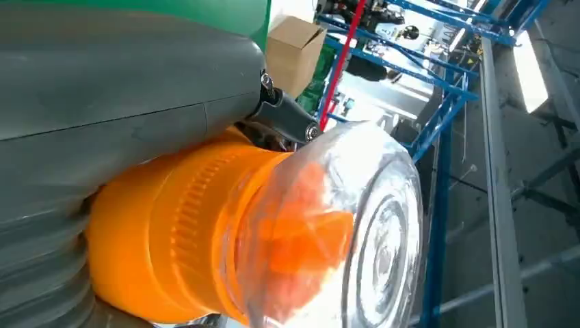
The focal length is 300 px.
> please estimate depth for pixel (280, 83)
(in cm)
94.7
